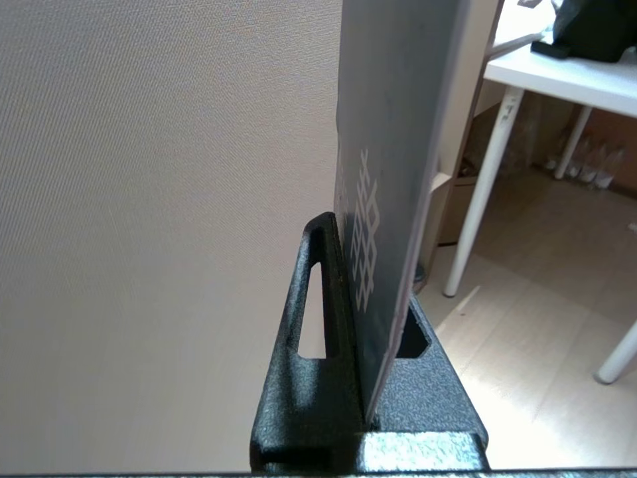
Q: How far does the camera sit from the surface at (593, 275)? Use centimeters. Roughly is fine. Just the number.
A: 150
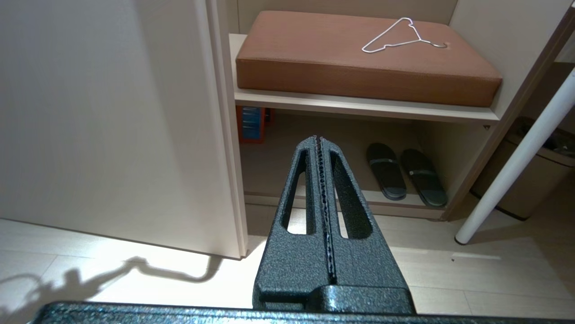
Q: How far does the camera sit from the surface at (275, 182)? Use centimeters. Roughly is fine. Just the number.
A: 105
